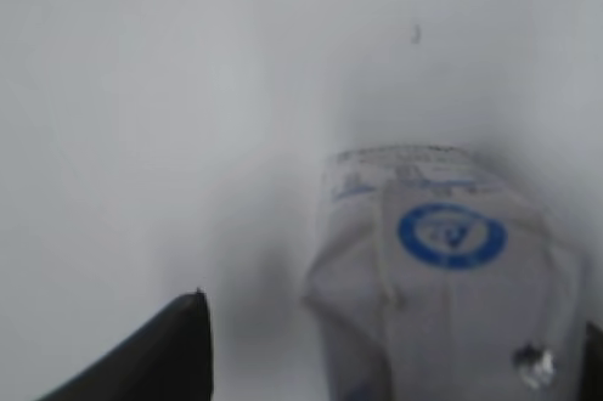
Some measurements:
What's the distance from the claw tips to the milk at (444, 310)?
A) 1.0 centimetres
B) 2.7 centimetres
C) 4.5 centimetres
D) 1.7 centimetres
C) 4.5 centimetres

